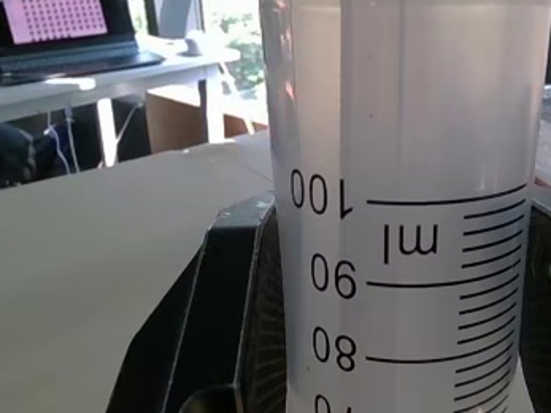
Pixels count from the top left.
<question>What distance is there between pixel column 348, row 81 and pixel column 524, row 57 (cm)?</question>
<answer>2.1</answer>
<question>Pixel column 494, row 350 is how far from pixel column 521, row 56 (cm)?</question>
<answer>3.7</answer>
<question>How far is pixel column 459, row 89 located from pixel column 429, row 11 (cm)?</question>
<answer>0.9</answer>
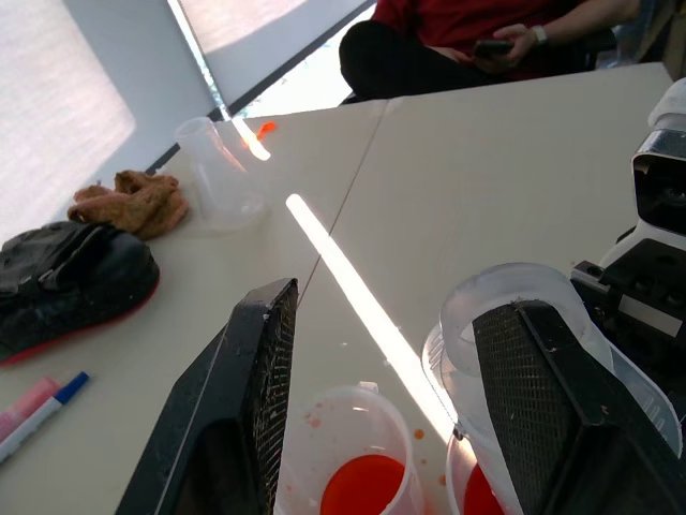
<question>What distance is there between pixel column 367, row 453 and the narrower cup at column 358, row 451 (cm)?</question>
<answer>0.8</answer>
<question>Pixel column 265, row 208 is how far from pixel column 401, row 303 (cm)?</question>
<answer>26.1</answer>
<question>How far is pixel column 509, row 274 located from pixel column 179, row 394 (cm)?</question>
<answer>7.0</answer>
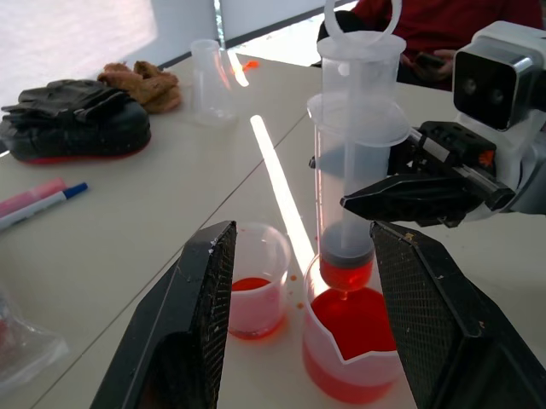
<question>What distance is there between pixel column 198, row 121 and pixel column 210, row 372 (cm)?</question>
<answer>59.1</answer>
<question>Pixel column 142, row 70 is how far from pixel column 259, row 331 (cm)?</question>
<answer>63.3</answer>
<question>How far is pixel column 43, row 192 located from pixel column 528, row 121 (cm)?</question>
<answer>53.9</answer>
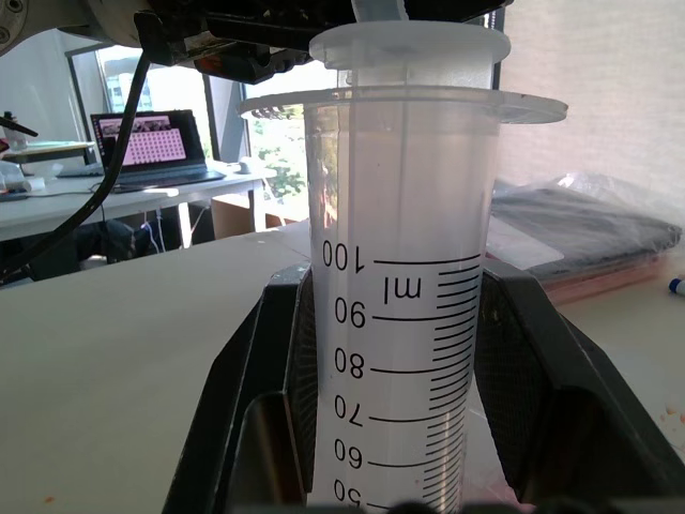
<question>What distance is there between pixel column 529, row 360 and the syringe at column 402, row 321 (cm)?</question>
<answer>2.1</answer>
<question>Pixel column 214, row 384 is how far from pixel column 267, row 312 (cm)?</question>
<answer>1.6</answer>
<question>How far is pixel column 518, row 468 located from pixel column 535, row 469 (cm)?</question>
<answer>0.3</answer>
